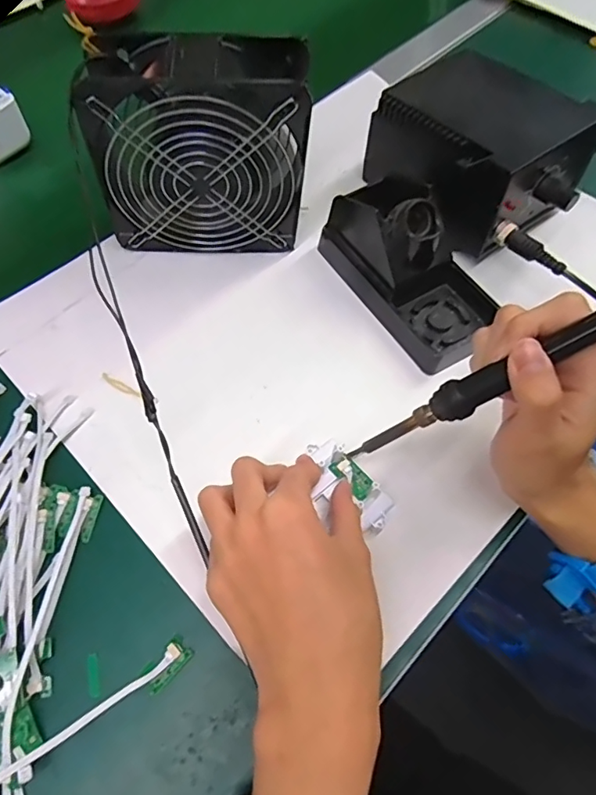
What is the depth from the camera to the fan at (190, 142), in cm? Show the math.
Edge pixels: (72, 111), (311, 111)
Real span parallel to the image plane ≈ 18.6 cm
Span in pixels = 311 − 72 = 239 px
Focal length ≈ 510 px
Depth = focal length × real span / span in pixels = 510 × 18.6 / 239 = 39.7 cm
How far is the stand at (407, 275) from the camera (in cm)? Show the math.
Edge pixels: (333, 199), (468, 355)
Real span parallel to the image plane ≈ 16.0 cm
Span in pixels = √((468 − 333)² + (355 − 199)²) = 206 px
Depth = focal length × real span / span in pixels = 510 × 16.0 / 206 = 39.6 cm
